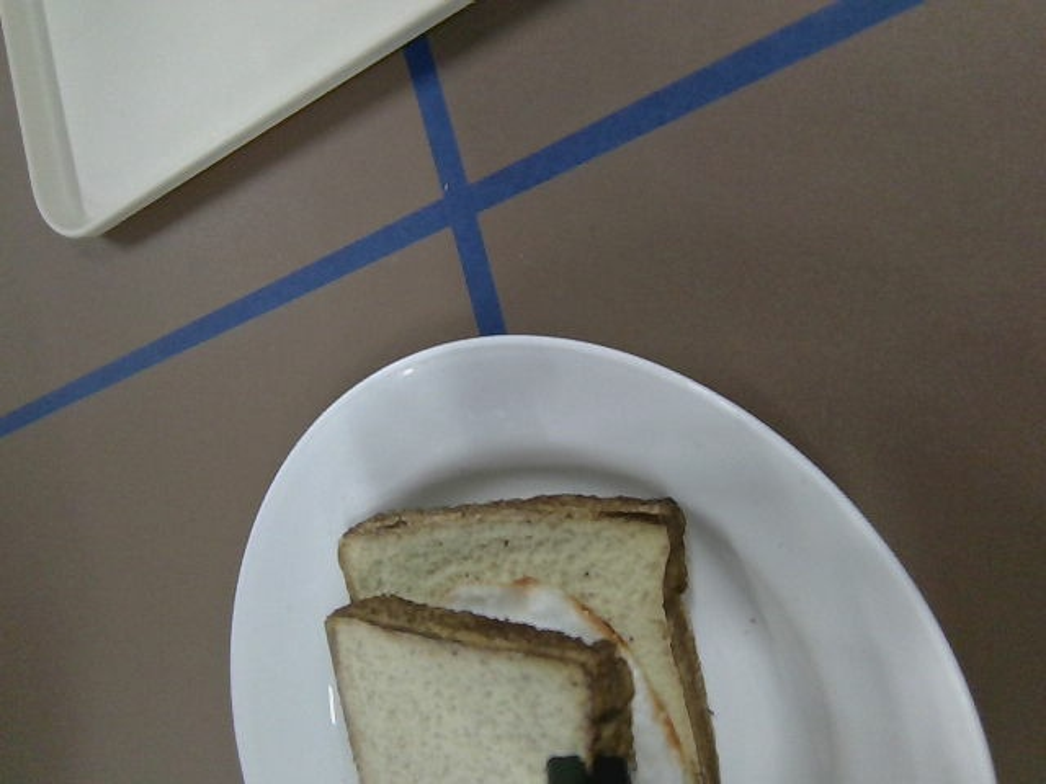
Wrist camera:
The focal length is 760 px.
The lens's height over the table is 21.2 centimetres.
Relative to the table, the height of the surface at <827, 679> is 1.9 centimetres.
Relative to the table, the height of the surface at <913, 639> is 3.3 centimetres.
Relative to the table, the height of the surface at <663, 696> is 2.4 centimetres.
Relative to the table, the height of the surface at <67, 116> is 0.0 centimetres.
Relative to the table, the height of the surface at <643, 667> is 2.5 centimetres.
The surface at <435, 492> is 2.0 centimetres above the table.
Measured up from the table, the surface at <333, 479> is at 2.9 centimetres.
